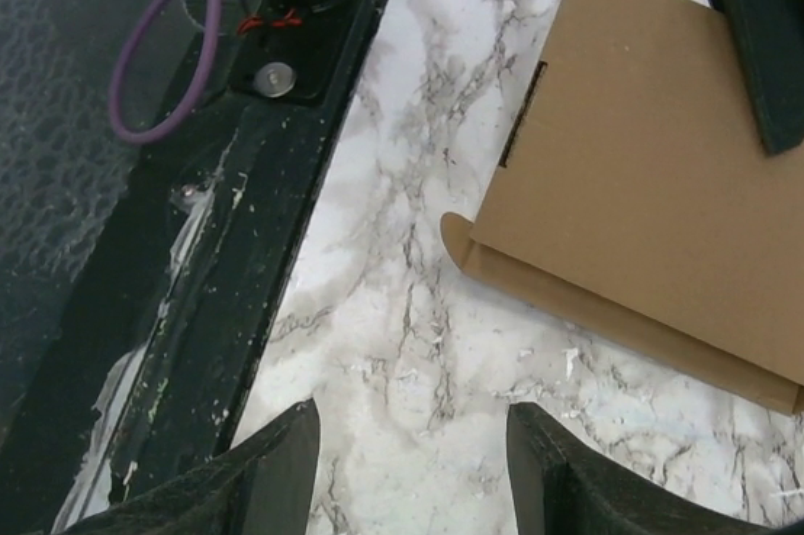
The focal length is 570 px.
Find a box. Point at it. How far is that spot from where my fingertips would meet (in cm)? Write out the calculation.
Where the fingertips would meet: pixel (411, 412), depth ~ 14.9 cm
Box: pixel (640, 216), depth ~ 26.9 cm
Ahead = object depth - fingertip depth = 26.9 - 14.9 = 12.0 cm
Right of the fingertips ~ 10.2 cm
Down from the fingertips ~ -7.7 cm
Straight-line distance = sqrt(ahead**2 + right**2 + down**2) = sqrt(12.0**2 + 10.2**2 + (-7.7)**2) = 17.5 cm
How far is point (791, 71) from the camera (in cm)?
21.8
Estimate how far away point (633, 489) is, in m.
0.09
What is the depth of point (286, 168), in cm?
37.9
